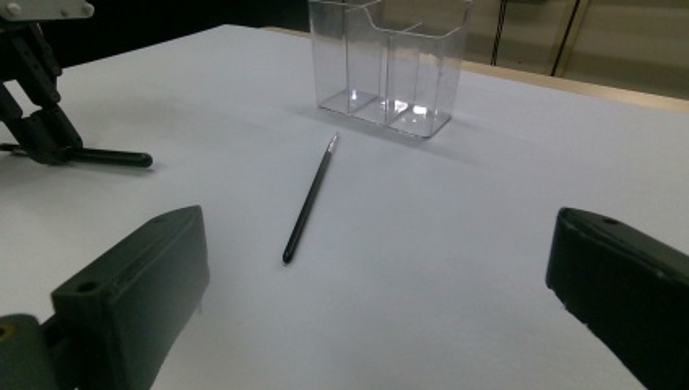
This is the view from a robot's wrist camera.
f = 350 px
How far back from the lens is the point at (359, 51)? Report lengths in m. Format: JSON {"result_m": 0.296}
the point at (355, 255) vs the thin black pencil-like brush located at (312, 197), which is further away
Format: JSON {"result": "thin black pencil-like brush located at (312, 197)"}
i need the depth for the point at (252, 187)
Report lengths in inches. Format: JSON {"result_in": 10.3}
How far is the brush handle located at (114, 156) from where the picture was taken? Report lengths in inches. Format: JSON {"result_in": 11.0}
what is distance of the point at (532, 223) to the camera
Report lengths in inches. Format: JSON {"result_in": 8.8}
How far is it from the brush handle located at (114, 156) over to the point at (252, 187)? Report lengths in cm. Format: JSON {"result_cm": 11.9}
